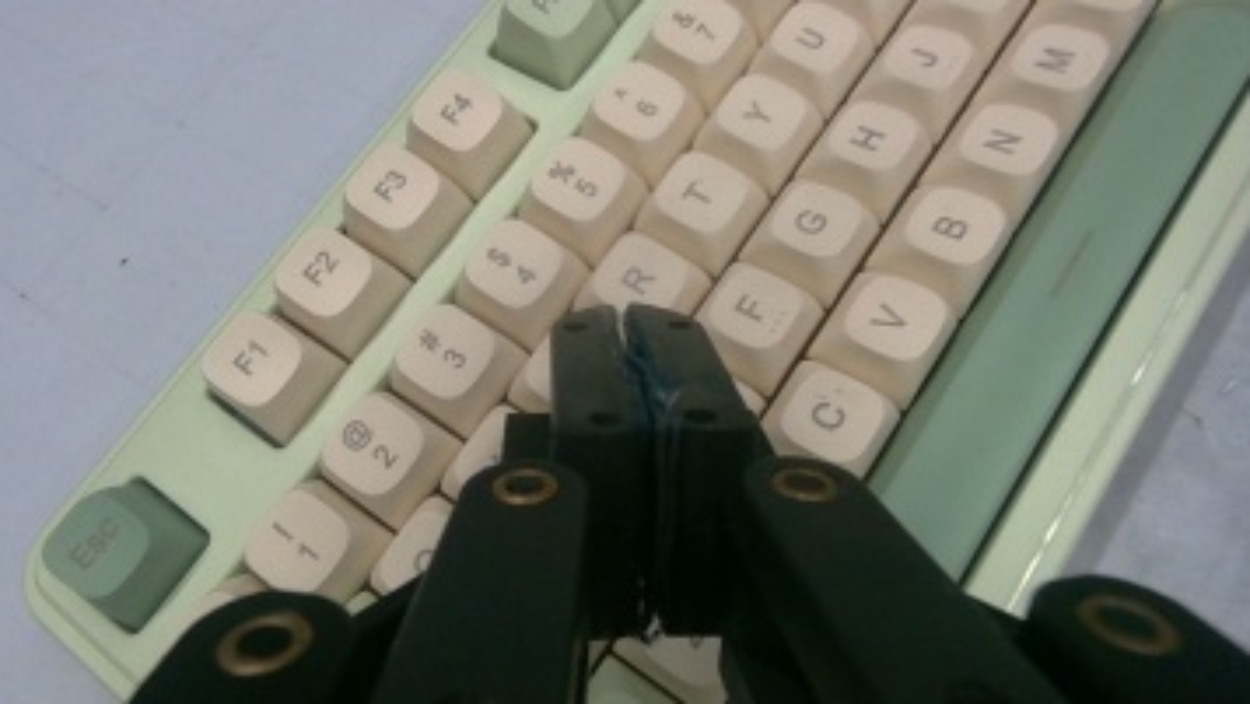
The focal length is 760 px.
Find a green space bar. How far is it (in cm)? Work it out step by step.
Location: (943, 481)
Edge pixels: (1021, 239), (1121, 297)
Size in pixels = √((1121 - 1021)² + (297 - 239)²) = 116 px
Actual size ≈ 1.7 cm
Depth = focal length × actual size / size in pixels = 760 × 1.7 / 116 = 11.1 cm
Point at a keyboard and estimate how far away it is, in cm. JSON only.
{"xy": [933, 190], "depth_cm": 12.4}
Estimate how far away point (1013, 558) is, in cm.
11.1
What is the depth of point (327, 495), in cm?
12.2
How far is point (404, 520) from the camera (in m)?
0.12
